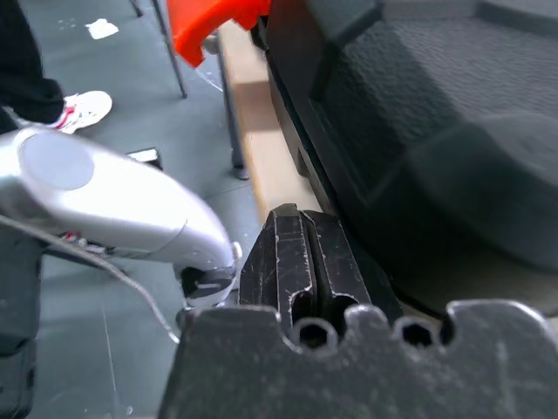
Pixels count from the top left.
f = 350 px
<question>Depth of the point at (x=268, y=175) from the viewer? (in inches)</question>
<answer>It's about 5.0 in away.</answer>
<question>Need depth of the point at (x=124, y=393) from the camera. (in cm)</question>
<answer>Around 81.5 cm.</answer>
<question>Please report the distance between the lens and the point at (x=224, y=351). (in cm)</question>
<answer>It's 4.8 cm away.</answer>
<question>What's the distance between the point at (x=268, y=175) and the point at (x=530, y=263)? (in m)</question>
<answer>Somewhere around 0.081 m.</answer>
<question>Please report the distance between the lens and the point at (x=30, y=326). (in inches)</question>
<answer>The point at (x=30, y=326) sits about 11.6 in away.</answer>
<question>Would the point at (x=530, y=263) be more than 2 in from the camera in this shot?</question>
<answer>yes</answer>
